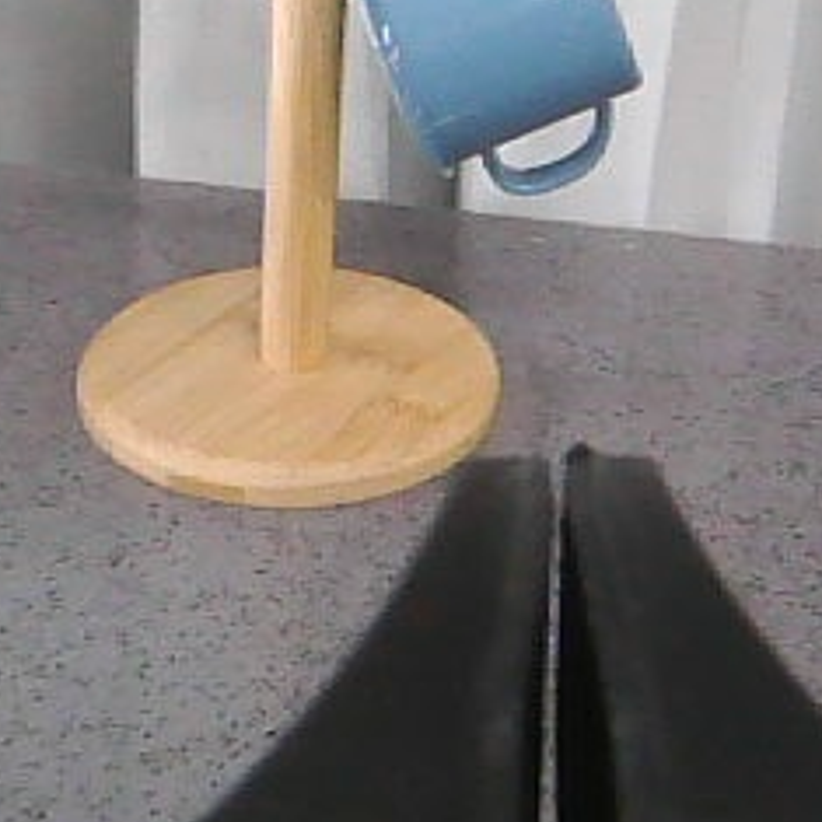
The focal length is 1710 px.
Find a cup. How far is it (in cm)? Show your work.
Position in the image: (494, 15)
Edge pixels: (393, 89), (613, 10)
Apparent size = √((613 - 393)² + (89 - 10)²) = 234 px
True size ≈ 6.6 cm
Depth = focal length · true size / apparent size = 1710 · 6.6 / 234 = 48.2 cm
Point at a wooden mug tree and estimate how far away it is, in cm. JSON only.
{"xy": [292, 383], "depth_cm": 53.4}
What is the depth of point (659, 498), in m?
0.104
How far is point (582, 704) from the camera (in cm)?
9.3
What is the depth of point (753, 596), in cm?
47.4
